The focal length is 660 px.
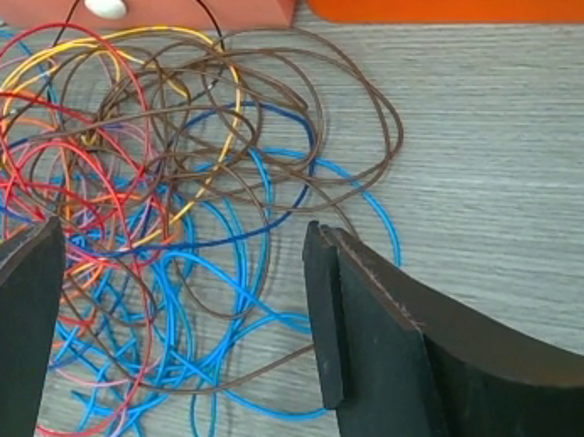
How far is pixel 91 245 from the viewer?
0.325 m

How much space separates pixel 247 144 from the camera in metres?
0.315

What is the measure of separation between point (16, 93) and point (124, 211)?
11.6 cm

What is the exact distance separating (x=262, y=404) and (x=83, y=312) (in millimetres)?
100

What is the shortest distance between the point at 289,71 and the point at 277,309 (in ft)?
0.380

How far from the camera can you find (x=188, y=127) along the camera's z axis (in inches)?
13.04

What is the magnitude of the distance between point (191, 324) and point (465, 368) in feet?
0.801

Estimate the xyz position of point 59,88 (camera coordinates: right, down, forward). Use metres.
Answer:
(-0.133, -0.074, 0.361)

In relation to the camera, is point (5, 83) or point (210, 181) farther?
point (5, 83)

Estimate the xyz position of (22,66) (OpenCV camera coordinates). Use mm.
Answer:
(-156, -88, 362)

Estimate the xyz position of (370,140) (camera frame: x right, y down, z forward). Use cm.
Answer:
(3.5, -3.6, 30.7)

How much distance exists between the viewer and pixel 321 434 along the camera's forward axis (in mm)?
283

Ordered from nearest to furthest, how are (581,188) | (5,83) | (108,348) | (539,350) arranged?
(539,350), (581,188), (108,348), (5,83)

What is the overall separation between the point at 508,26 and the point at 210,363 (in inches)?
7.91

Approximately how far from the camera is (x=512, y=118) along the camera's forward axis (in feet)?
0.964

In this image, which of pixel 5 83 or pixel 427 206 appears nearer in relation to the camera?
pixel 427 206

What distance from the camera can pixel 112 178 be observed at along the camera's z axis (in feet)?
1.097

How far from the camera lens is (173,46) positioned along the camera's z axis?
12.70 inches

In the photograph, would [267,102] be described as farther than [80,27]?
No

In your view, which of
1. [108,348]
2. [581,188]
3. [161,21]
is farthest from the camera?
[161,21]

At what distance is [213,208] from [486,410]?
257mm

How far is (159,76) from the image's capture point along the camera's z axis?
1.090 feet

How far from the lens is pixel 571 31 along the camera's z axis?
0.972 ft
